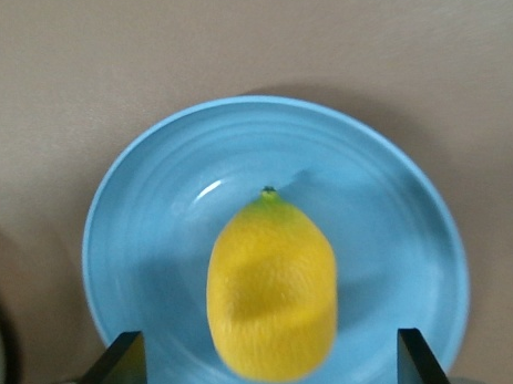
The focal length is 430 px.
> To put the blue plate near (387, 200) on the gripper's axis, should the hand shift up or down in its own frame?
up
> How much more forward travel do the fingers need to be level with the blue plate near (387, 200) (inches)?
2.1 inches
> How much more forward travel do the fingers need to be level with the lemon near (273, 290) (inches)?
0.5 inches
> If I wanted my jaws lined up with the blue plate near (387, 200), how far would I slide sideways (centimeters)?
5.4 centimeters right
